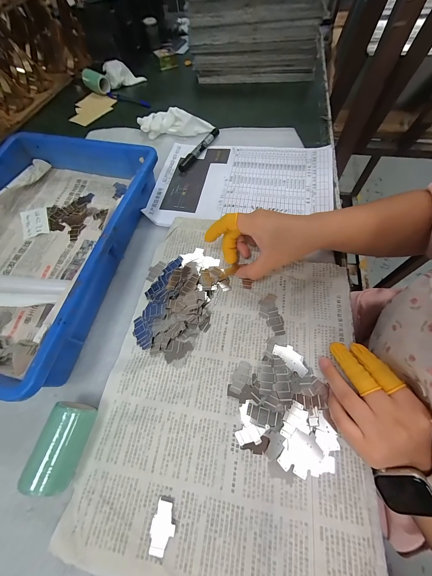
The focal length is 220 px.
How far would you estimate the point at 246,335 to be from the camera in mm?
266

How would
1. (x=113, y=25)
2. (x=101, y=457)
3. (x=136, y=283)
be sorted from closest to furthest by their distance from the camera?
(x=101, y=457) < (x=136, y=283) < (x=113, y=25)

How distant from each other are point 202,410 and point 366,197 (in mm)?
1649

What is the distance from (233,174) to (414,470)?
438 millimetres

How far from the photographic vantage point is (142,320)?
278 millimetres

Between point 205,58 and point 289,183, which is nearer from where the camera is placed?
point 289,183

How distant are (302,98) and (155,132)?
375 mm

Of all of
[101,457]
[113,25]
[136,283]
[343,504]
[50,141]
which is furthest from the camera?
[113,25]

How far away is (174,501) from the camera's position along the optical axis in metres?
0.200

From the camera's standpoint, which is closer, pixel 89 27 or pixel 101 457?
pixel 101 457

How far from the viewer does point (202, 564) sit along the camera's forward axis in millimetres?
180

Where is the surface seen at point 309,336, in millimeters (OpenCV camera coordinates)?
(111, 58, 261)

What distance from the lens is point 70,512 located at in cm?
19.8

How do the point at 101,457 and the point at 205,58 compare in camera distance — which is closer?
the point at 101,457

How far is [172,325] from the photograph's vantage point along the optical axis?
0.881 feet

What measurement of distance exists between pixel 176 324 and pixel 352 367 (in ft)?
0.641

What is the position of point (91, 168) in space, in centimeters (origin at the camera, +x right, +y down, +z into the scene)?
(-22.1, -21.2, 38.9)

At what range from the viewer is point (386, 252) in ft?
0.956

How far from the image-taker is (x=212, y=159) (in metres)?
0.411

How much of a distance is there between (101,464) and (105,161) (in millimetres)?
427

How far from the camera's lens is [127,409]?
23.4 cm

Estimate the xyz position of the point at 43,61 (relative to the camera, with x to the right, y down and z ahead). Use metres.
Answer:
(-0.495, -0.648, 0.628)

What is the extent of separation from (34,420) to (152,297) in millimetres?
182
